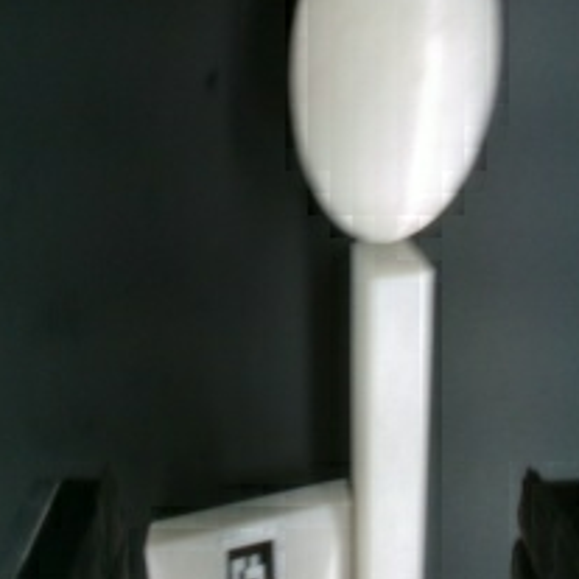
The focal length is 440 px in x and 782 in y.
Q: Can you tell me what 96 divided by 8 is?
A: 12
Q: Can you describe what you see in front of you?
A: I see a smooth white oval object at the top of the view, with its lower end meeting a long white bar. Beside the lower part of the bar is another white piece with a black-and-white square marker on it. Dark parts, likely my gripper's fingers, show at the bottom corners.
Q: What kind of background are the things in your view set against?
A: A plain, dark grey surface
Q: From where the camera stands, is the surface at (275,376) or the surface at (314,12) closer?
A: surface at (314,12)
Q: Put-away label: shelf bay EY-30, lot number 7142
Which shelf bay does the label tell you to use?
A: Bay EY-30
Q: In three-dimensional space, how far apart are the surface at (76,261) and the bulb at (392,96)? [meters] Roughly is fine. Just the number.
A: 0.12
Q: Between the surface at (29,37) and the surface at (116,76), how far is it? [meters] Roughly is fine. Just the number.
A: 0.03
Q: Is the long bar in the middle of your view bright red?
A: No, the long bar is white.
